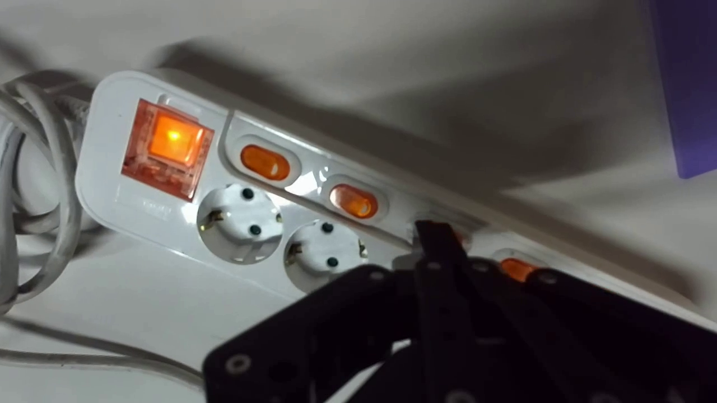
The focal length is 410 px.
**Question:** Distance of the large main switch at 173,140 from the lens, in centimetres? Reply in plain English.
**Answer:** Measured from the camera, the large main switch at 173,140 is 17.5 cm away.

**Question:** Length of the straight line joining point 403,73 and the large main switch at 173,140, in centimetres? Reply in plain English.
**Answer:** As the crow flies, point 403,73 to the large main switch at 173,140 is 10.8 cm.

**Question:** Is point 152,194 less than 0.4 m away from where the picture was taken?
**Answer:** yes

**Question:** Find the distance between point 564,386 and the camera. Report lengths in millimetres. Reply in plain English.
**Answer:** Point 564,386 sits 74 mm from the camera.

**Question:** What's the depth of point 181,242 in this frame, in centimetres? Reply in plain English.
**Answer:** Looking through the camera, point 181,242 is about 19.2 cm away.

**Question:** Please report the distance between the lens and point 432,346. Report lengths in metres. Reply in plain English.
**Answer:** The depth of point 432,346 is 0.085 m.

